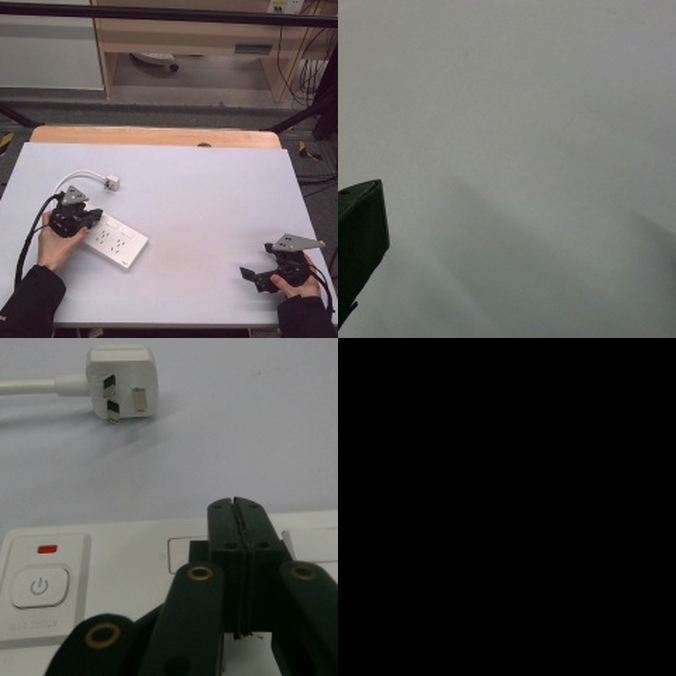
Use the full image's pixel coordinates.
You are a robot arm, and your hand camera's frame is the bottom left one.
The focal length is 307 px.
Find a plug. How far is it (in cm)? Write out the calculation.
Location: (120, 372)
Edges: (87, 383), (157, 383)
Apparent size = 157 - 87 = 70 px
True size: about 3.6 cm
Depth = focal length * true size / apparent size = 307 * 3.6 / 70 = 15.8 cm
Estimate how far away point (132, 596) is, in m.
0.10
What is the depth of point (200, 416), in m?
0.19
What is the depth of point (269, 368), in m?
0.21
